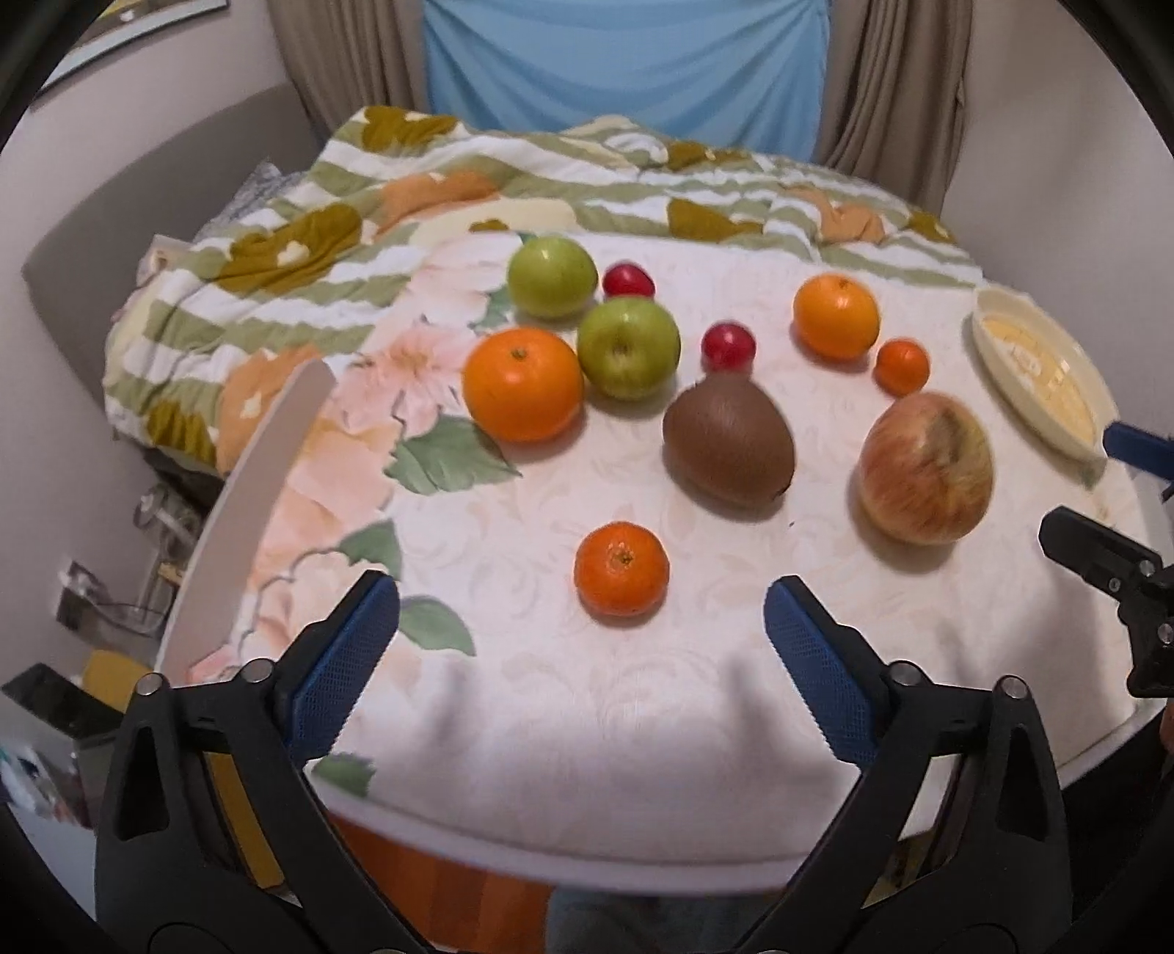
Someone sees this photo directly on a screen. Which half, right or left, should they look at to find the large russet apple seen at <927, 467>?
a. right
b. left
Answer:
a
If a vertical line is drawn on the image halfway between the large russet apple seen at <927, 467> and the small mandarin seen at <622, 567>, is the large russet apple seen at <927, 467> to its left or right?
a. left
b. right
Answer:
b
